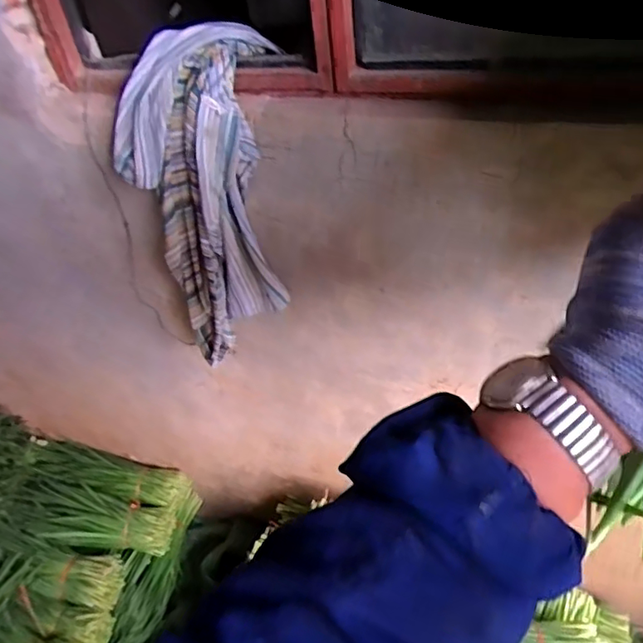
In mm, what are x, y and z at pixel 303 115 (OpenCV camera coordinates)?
(-21, -248, 675)

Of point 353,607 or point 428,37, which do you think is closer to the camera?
point 353,607

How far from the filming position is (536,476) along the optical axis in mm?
229

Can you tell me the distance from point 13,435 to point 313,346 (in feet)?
3.218

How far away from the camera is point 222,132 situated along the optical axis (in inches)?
27.54

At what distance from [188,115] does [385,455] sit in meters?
0.578

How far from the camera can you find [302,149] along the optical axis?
694 millimetres

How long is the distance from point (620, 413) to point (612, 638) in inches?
44.56

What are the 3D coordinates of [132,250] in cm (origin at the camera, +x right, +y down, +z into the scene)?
(-30.8, -11.6, 91.4)

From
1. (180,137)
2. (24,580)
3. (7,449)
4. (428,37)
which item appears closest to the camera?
(428,37)

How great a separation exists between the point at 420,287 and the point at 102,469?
0.989 meters

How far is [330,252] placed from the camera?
2.636 ft

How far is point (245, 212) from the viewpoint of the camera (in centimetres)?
77.7

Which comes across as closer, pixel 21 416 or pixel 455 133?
pixel 455 133

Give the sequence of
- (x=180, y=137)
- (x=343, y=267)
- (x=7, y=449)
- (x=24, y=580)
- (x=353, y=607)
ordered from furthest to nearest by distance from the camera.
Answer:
1. (x=7, y=449)
2. (x=24, y=580)
3. (x=343, y=267)
4. (x=180, y=137)
5. (x=353, y=607)

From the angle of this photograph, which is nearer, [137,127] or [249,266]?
[137,127]

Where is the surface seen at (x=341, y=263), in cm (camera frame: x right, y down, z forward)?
(2.9, -8.3, 80.5)

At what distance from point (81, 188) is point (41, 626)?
886 mm

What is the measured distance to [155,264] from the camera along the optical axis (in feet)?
3.198

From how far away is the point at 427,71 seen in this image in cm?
64.2

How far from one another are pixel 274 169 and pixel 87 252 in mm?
471

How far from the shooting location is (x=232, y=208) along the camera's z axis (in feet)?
2.474

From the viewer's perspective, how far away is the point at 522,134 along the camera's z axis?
614 millimetres
